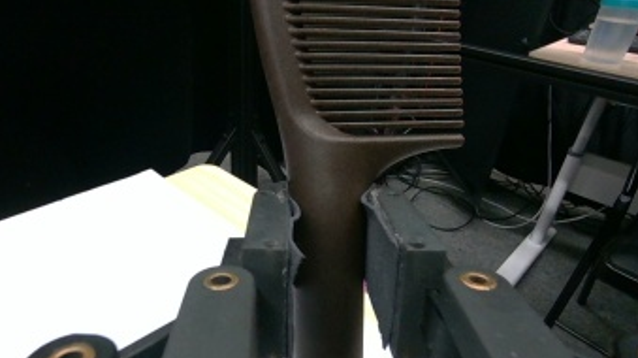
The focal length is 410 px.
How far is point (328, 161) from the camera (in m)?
0.083
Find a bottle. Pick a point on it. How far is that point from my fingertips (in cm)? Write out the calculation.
Where the fingertips would meet: at (325, 217), depth ~ 11.2 cm
Bottle: at (627, 0), depth ~ 83.6 cm
Forward = object depth - fingertip depth = 83.6 - 11.2 = 72.4 cm
Right of the fingertips ~ 68.0 cm
Down from the fingertips ~ -40.2 cm
Distance = sqrt(forward**2 + right**2 + down**2) = sqrt(72.4**2 + 68.0**2 + (-40.2)**2) = 107.2 cm
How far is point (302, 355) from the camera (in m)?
0.097
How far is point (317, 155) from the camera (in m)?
0.083
